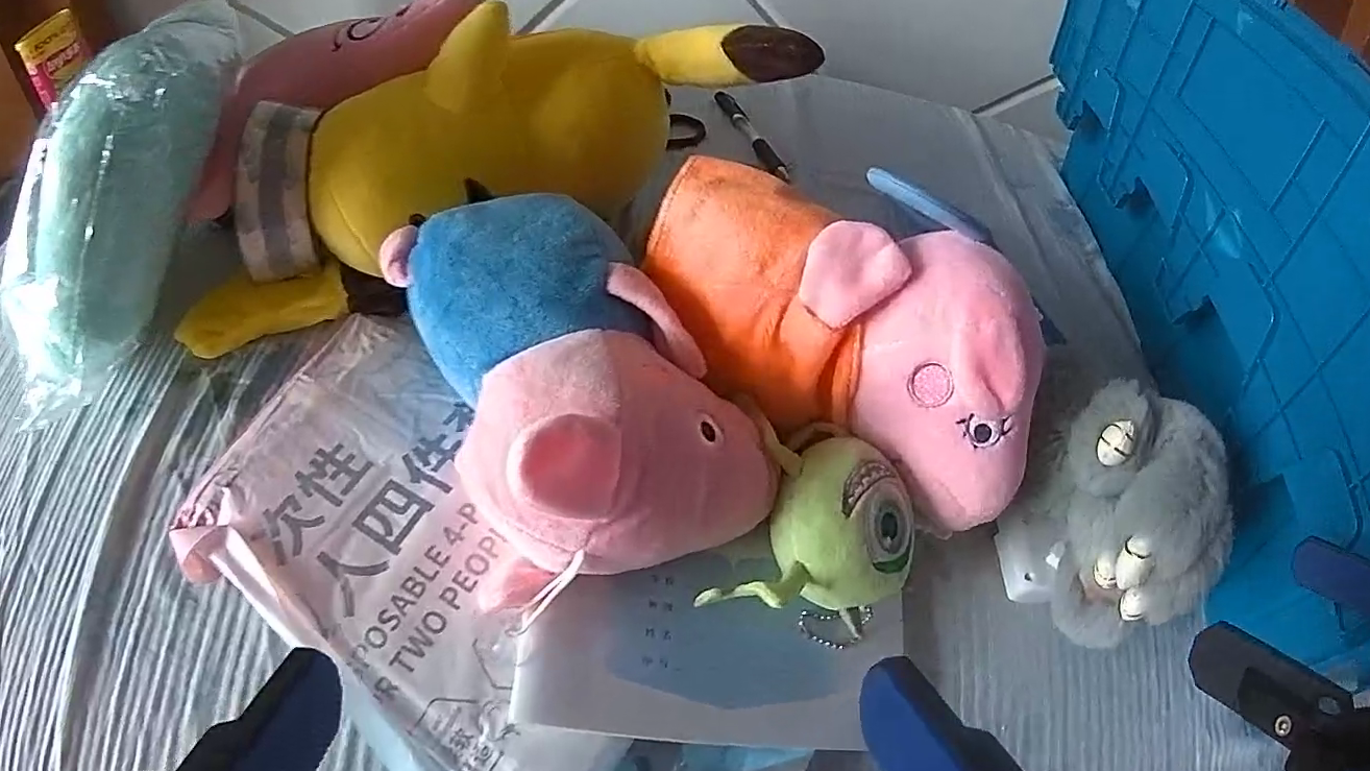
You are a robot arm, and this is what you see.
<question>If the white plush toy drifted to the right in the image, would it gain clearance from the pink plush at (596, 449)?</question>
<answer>yes</answer>
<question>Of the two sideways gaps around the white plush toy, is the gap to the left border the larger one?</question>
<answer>yes</answer>
